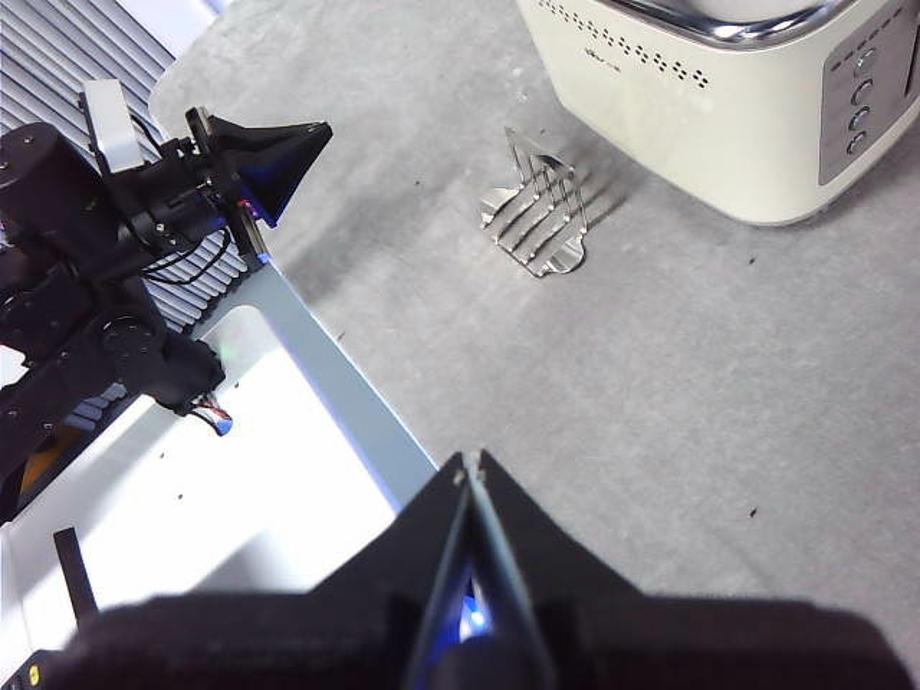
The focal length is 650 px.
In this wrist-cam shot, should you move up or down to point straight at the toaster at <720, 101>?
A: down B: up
B
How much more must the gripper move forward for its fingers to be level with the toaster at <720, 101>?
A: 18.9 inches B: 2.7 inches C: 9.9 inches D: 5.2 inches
C
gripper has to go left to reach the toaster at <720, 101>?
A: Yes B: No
B
